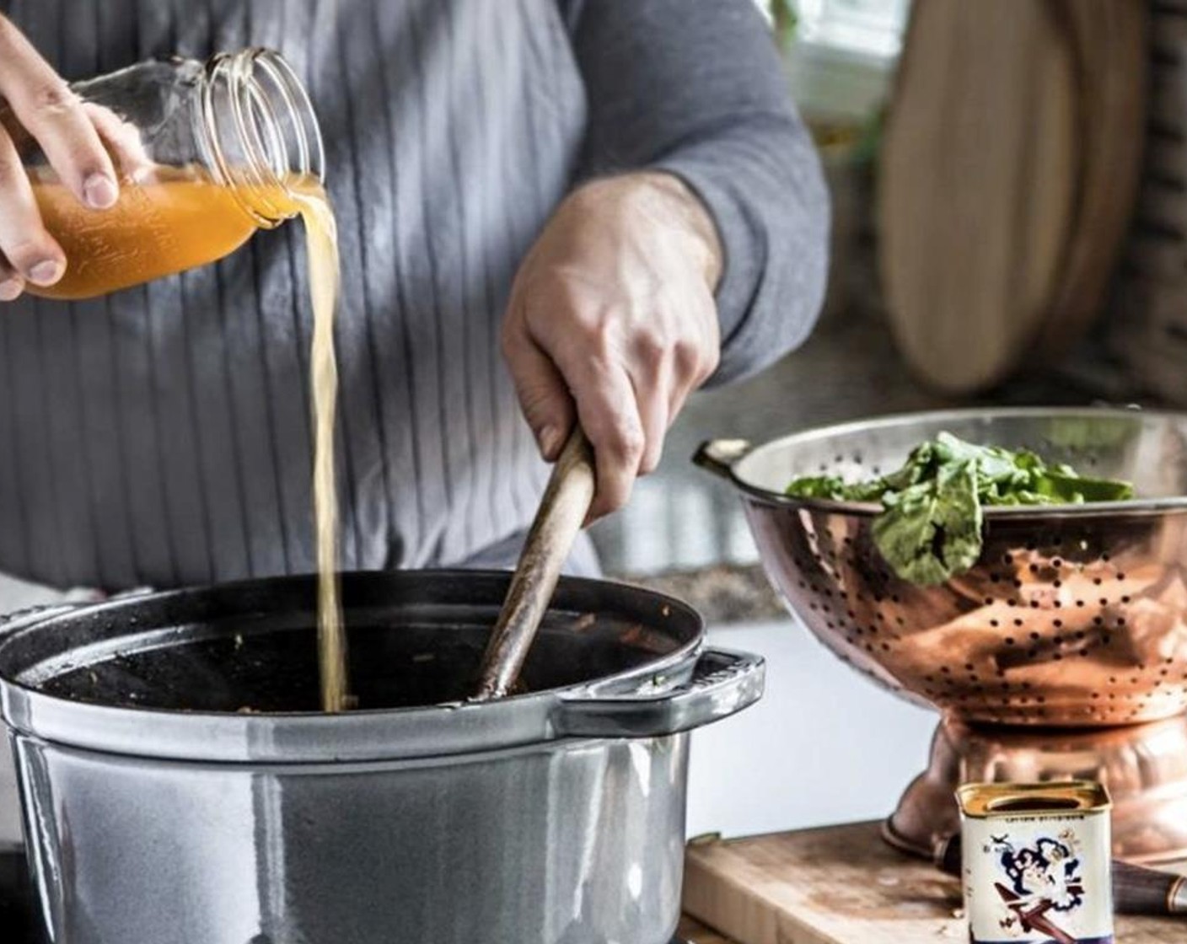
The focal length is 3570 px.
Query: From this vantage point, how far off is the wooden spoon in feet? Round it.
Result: 5 feet.
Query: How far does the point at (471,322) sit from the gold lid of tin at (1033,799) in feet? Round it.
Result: 2 feet.
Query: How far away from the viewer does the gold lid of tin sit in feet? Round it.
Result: 5 feet.
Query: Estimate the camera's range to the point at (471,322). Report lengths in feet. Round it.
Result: 7 feet.
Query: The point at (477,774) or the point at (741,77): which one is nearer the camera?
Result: The point at (477,774).
